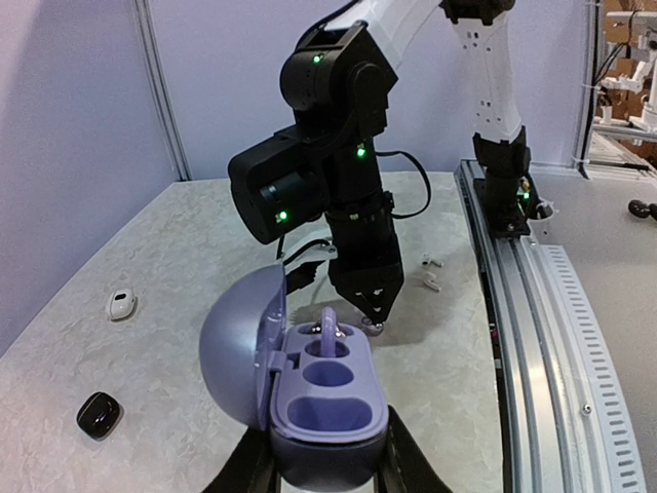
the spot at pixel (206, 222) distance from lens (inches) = 25.7
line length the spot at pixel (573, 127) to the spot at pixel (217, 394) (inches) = 33.7
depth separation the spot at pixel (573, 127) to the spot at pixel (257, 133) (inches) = 7.7
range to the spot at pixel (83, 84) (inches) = 22.0
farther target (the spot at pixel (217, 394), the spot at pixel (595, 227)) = spot at pixel (595, 227)
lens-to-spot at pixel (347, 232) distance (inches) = 12.3
